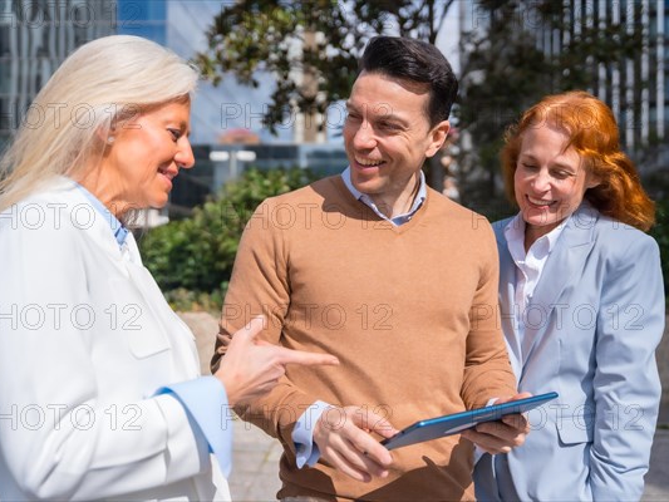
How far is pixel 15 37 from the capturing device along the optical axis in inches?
1022

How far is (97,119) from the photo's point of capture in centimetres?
170

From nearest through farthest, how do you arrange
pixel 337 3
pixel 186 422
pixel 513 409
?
1. pixel 186 422
2. pixel 513 409
3. pixel 337 3

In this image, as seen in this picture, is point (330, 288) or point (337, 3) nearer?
point (330, 288)

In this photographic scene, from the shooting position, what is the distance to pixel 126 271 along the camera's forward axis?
5.74ft

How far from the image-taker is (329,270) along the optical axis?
89.1 inches

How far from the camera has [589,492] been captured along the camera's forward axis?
99.5 inches

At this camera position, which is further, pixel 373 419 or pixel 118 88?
pixel 373 419

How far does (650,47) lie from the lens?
898 cm

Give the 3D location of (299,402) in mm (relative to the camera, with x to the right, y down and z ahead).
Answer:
(-81, 350, 2126)

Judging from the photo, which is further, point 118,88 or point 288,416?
point 288,416

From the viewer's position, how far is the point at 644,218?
2758 millimetres

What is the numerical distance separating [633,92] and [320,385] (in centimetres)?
1013

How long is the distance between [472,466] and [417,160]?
82 centimetres

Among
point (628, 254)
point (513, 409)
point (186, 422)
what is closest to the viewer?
point (186, 422)

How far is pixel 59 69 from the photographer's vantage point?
177 cm

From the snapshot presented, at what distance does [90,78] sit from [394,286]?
36.4 inches

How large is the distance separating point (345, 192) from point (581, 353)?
0.81 metres

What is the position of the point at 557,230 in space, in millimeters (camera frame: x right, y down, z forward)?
(662, -61, 2712)

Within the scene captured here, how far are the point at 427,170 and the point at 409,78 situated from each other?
19.8 ft

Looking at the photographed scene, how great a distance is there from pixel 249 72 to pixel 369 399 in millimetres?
6334

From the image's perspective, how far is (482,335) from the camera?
245 cm

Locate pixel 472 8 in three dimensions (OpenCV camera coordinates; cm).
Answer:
(131, -231, 872)
